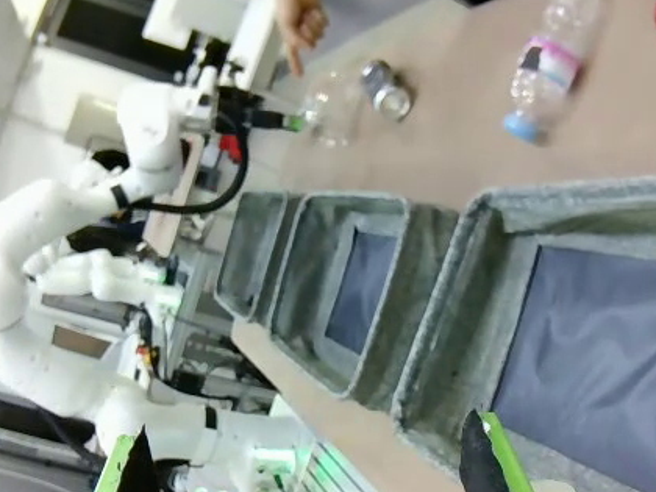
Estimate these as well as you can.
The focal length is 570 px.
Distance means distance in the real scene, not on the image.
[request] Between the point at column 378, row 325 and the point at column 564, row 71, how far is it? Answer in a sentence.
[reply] Going straight from the point at column 564, row 71 to the point at column 378, row 325 covers 0.30 meters.
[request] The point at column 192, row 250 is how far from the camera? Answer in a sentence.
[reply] Looking through the camera, the point at column 192, row 250 is about 2.75 meters away.
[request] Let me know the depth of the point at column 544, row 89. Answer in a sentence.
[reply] The estimated depth of the point at column 544, row 89 from the camera is 0.48 meters.
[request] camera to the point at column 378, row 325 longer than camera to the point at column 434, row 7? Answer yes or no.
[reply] No
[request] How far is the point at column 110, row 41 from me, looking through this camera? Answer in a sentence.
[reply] The image puts the point at column 110, row 41 at a depth of 5.75 meters.
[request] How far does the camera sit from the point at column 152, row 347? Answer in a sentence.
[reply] The scene depth at the point at column 152, row 347 is 2.55 meters.
